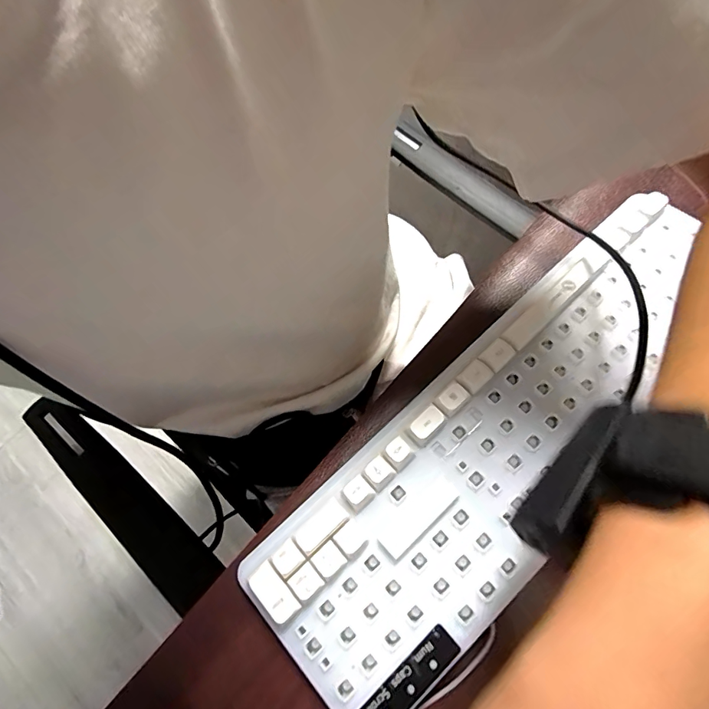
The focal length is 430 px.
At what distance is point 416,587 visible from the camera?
25.8cm

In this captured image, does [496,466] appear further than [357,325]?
No

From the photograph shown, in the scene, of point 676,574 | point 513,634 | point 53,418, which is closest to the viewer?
point 676,574

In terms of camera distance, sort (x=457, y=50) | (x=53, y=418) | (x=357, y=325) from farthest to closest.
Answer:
(x=53, y=418), (x=357, y=325), (x=457, y=50)

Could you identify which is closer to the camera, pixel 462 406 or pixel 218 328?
pixel 218 328

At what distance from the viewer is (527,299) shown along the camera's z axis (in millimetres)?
321

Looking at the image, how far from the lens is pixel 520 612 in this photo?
0.250m

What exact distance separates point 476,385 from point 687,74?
0.192m

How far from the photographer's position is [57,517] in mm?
1052

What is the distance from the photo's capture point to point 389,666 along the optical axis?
0.797 ft

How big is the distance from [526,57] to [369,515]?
0.256 m

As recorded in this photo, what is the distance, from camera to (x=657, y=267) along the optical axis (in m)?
0.329

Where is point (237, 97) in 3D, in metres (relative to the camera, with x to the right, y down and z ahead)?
(-0.043, -0.094, 0.161)

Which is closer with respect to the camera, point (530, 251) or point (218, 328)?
point (218, 328)

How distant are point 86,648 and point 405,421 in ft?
3.468

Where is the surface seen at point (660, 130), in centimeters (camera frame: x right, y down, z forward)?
(11.8, -8.6, 16.6)

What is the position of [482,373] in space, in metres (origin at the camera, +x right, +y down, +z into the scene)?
(0.090, 0.014, 0.297)

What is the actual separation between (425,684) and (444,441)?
0.461ft

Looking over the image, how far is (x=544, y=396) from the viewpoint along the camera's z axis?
29.6cm

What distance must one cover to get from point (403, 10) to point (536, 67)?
60 millimetres

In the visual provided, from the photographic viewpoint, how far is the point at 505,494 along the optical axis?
27.3 cm

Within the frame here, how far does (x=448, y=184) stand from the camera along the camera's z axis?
52.5cm

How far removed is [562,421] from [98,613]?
111.6 cm
